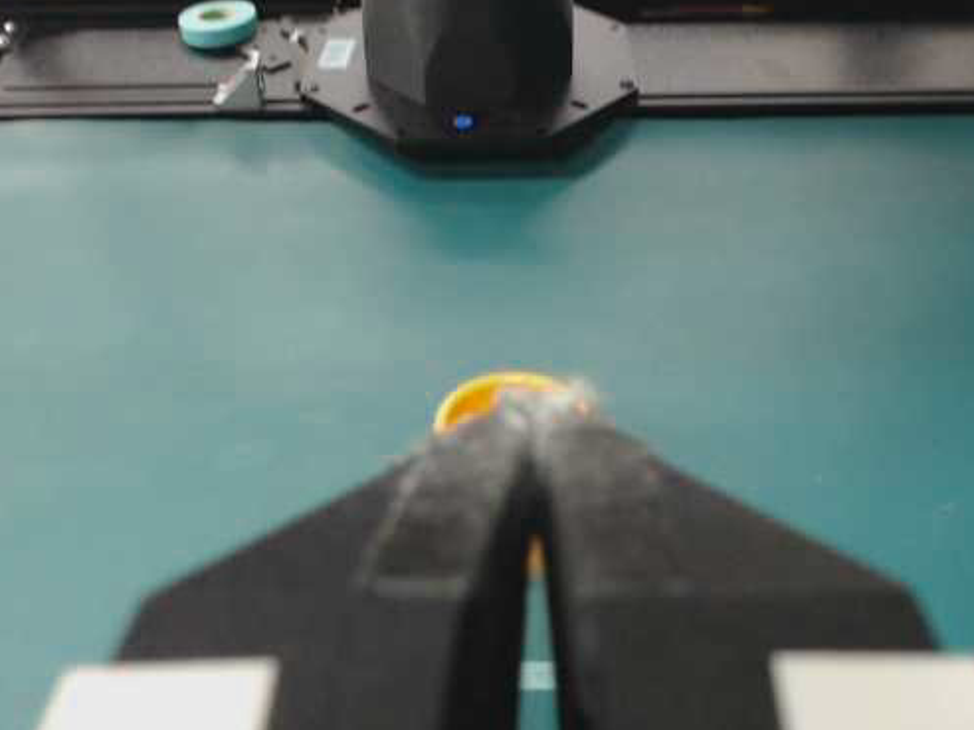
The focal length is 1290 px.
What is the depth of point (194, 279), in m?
0.662
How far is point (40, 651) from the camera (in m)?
0.471
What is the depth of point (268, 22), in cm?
86.9
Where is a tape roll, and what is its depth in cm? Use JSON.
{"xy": [210, 24], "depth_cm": 84.1}
